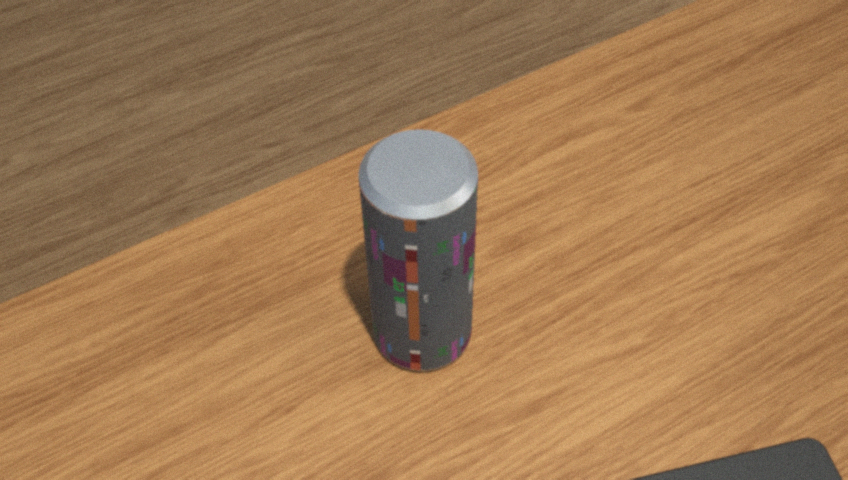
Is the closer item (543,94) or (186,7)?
(543,94)

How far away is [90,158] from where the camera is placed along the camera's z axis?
63.55 inches

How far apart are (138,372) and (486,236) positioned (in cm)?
20.8

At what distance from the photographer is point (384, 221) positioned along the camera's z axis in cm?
45.4

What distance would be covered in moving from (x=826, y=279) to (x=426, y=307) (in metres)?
0.239

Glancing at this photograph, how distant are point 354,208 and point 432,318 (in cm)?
13.3

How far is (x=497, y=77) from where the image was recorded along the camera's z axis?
1713 millimetres

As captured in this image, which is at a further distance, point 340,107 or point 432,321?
point 340,107

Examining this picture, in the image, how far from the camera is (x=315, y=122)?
1.655 m

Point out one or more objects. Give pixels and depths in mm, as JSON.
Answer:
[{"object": "can", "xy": [420, 246], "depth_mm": 461}]

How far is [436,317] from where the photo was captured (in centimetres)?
50.7

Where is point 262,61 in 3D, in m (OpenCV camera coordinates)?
(-0.270, -0.299, 1.744)

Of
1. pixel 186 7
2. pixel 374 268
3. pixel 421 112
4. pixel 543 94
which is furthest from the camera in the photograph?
pixel 186 7

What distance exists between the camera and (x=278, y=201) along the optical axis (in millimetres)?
623

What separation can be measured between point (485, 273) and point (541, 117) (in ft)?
0.422

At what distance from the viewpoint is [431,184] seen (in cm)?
45.2

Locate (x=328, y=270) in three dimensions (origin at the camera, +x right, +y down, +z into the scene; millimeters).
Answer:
(-54, 17, 591)

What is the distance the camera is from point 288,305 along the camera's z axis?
57.7 cm
